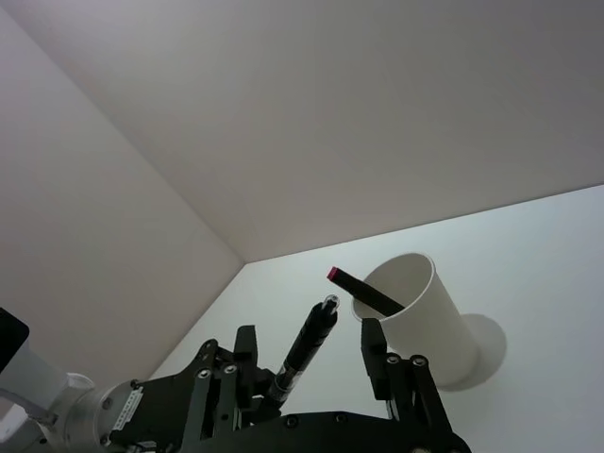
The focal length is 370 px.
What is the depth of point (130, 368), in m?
0.850
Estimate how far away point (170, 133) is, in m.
0.819
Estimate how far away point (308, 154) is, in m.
0.650
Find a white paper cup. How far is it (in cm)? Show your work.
Position in the image: (430, 329)
Edges: (373, 271), (477, 358)
Apparent size = √((477 − 373)² + (358 − 271)²) = 136 px
Physical size ≈ 12.6 cm
Depth = focal length × physical size ÷ apparent size = 370 × 12.6 ÷ 136 = 34.3 cm
